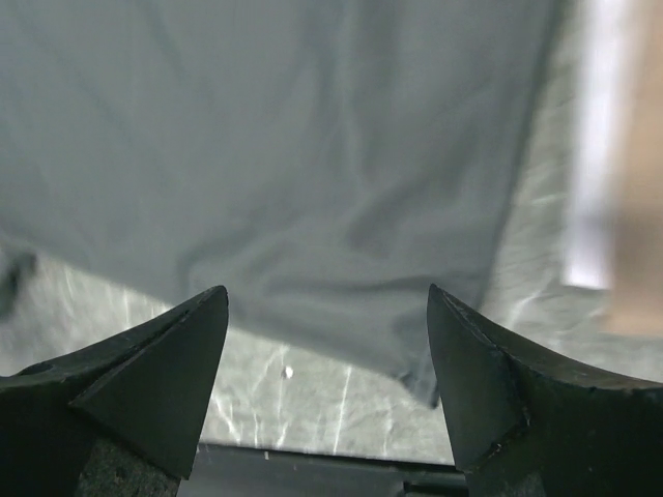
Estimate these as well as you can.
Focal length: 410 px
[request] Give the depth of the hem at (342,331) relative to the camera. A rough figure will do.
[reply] 28 centimeters
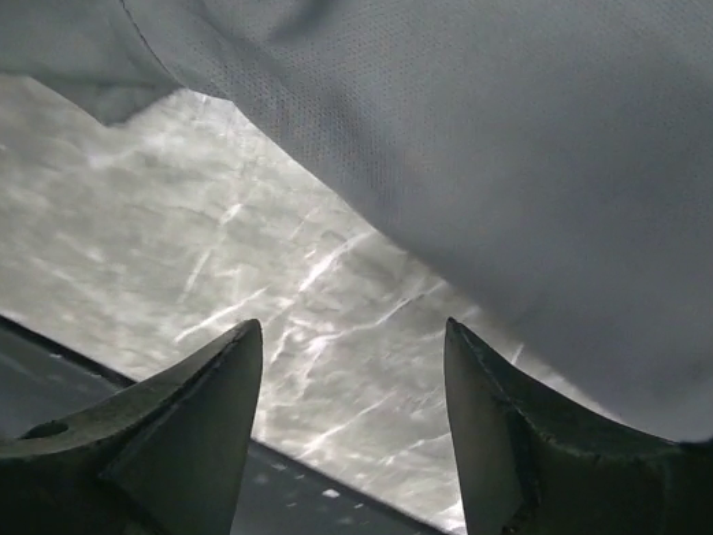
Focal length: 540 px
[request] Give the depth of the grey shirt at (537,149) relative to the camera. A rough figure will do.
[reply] 16 centimeters
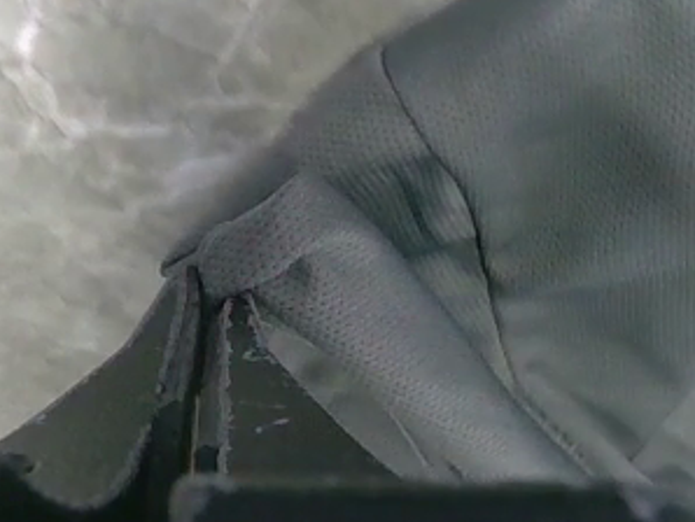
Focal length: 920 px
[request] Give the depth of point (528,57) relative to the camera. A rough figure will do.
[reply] 17 centimeters
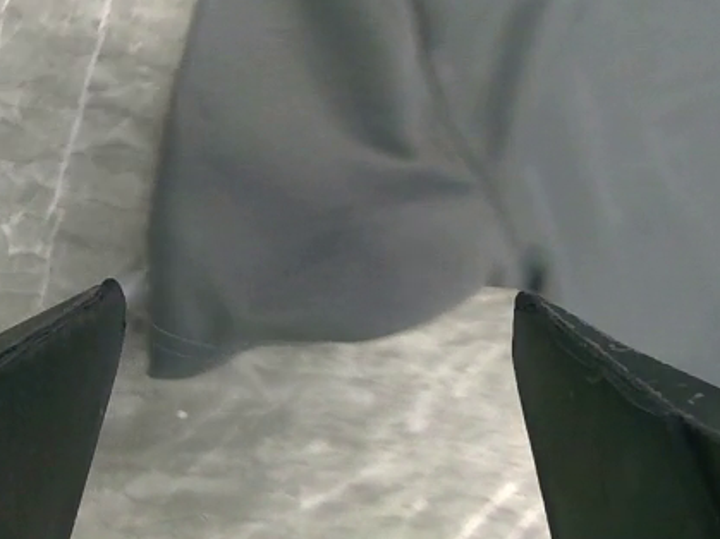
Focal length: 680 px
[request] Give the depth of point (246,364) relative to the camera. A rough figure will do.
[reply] 23 centimeters
